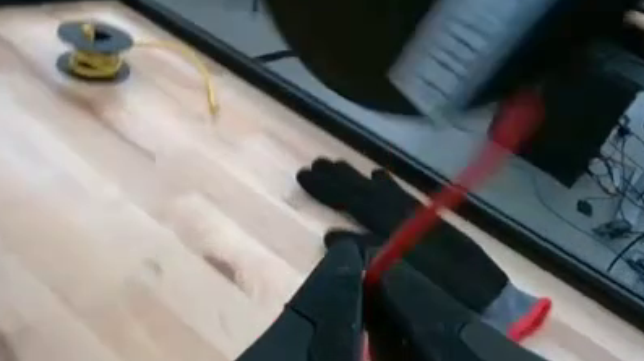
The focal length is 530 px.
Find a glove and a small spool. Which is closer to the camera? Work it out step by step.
Glove: at (446, 256), depth ≈ 40.2 cm
Small spool: at (93, 65), depth ≈ 49.5 cm
Compare the depths: 40.2 < 49.5
Closer: glove
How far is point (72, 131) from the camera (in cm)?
42.3
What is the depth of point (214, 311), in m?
0.32
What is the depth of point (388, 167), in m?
0.51
